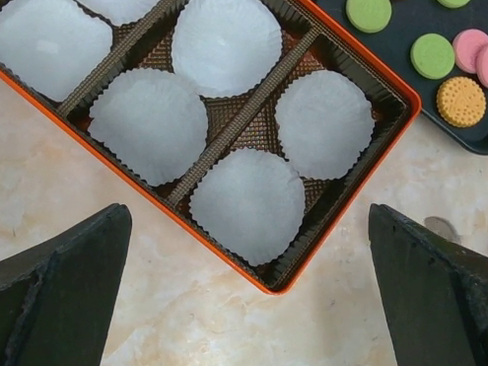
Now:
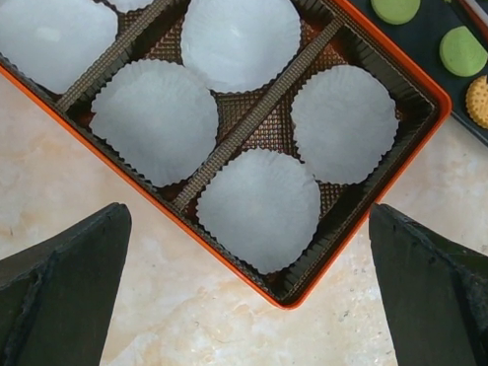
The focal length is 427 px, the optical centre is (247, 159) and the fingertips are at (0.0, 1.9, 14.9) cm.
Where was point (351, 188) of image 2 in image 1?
[333, 183]
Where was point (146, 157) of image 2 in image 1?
[141, 158]
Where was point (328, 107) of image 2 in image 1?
[309, 109]
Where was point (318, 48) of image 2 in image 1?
[299, 55]
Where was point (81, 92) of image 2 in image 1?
[80, 98]
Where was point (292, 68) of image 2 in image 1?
[275, 73]
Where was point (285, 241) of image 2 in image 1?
[274, 234]
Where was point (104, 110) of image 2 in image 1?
[101, 116]
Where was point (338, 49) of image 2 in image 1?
[317, 56]
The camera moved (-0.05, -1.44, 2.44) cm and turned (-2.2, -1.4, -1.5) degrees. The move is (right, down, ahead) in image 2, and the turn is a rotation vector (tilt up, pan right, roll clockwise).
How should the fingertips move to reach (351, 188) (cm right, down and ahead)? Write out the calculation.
Same point in image 1: (333, 183)
Lens distortion: small
Without the rotation = (333, 183) rotated by (2.2, 1.4, 1.5) degrees = (343, 169)
Parallax in y = 169 - 188 = -19 px
Pixels from centre = 169 - 159 = 10 px
Depth = (focal length * move down - pixels from centre * move ahead) / parallax = (427 * (-1.44) - 10 * 2.44) / (-19) = (-614.88 - 24.4) / (-19) = -639.28 / (-19) = 33.6 cm
Right of the camera = (x - centre x) * depth / focal length = (351 - 247) * 33.6 / 427 = 8.2 cm
Down from the camera = (y - centre y) * depth / focal length = (188 - 159) * 33.6 / 427 = 2.3 cm
From the fingertips = (right, down, depth) - fingertips = (8.2, 2.3, 33.6) - (0.0, 1.9, 14.9) = (8.2, 0.4, 18.7) cm
Between the fingers? no
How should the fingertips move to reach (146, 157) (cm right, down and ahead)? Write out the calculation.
Same point in image 1: (141, 158)
Lens distortion: small
Without the rotation = (141, 158) rotated by (2.2, 1.4, 1.5) degrees = (152, 139)
Parallax in y = 139 - 157 = -18 px
Pixels from centre = 139 - 159 = -20 px
Depth = (focal length * move down - pixels from centre * move ahead) / parallax = (427 * (-1.44) - (-20) * 2.44) / (-18) = (-614.88 - (-48.8)) / (-18) = -566.08 / (-18) = 31.4 cm
Right of the camera = (x - centre x) * depth / focal length = (146 - 247) * 31.4 / 427 = -7.4 cm
Down from the camera = (y - centre y) * depth / focal length = (157 - 159) * 31.4 / 427 = -0.1 cm
From the fingertips = (right, down, depth) - fingertips = (-7.4, -0.1, 31.4) - (0.0, 1.9, 14.9) = (-7.4, -2.0, 16.5) cm
Between the fingers? no
